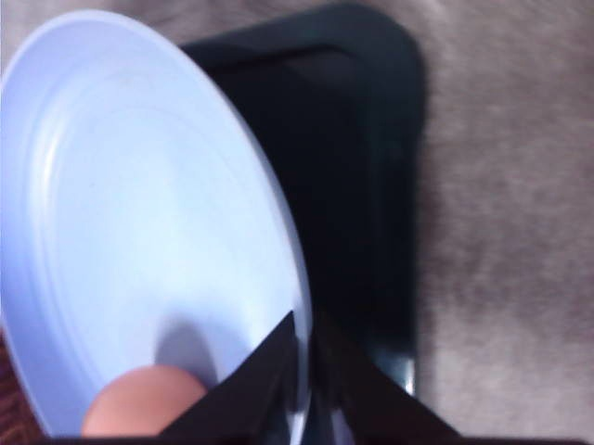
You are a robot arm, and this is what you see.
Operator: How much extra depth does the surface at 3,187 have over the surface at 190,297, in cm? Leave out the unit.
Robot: 3.8
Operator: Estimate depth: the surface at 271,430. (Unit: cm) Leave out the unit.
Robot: 7.0
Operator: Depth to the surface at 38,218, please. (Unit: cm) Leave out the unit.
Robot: 21.1
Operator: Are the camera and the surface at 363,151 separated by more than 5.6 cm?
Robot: Yep
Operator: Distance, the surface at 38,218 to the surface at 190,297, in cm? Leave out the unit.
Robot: 10.6
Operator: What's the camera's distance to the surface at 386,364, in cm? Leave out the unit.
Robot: 12.5
